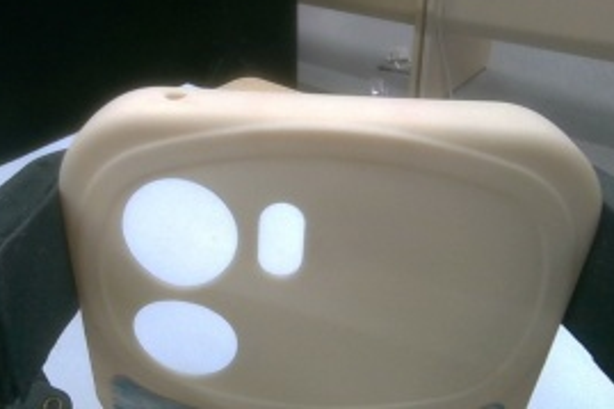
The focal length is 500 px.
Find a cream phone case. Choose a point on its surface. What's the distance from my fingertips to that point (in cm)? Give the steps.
Where the fingertips would meet: pixel (297, 164), depth ≈ 11.2 cm
Cream phone case: pixel (329, 243), depth ≈ 7.7 cm
Ahead = object depth − fingertip depth = 7.7 − 11.2 = -3.5 cm
Right of the fingertips ≈ 0.2 cm
Down from the fingertips ≈ 1.0 cm
Distance = √(ahead² + right² + down²) = √((-3.5)² + 0.2² + 1.0²) = 3.6 cm
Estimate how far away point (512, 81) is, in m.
2.032
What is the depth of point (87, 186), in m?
0.077
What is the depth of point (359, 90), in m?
2.027
